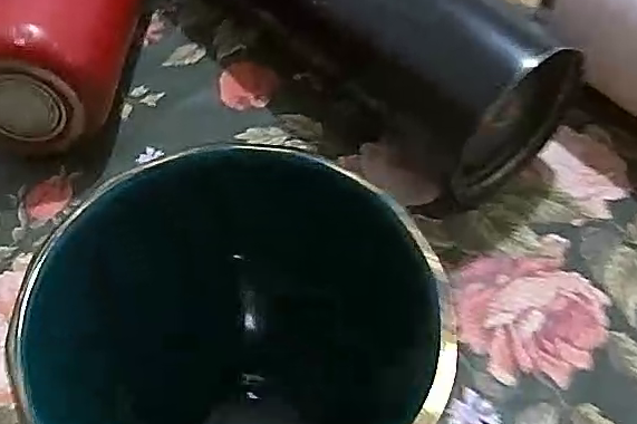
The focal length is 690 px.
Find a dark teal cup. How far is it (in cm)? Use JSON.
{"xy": [234, 334], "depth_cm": 15.8}
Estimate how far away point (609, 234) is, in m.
0.218
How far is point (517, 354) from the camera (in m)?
0.197
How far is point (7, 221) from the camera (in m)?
0.229
